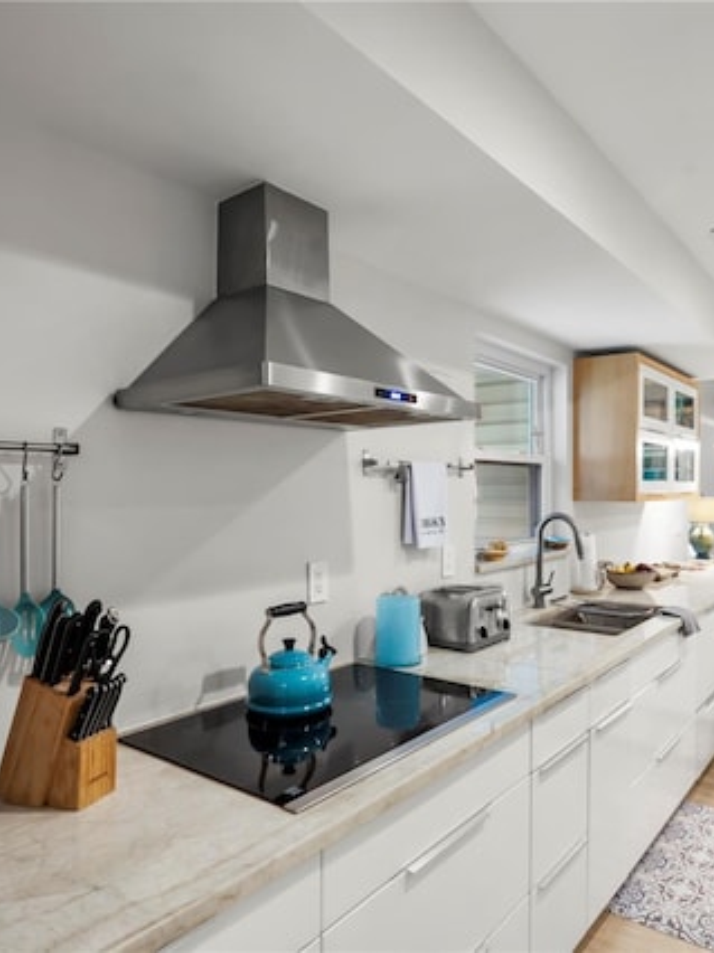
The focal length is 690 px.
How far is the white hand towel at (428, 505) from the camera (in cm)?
227.6
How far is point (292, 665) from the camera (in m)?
1.53
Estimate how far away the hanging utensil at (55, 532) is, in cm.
134.9
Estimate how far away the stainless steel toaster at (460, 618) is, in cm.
218.0
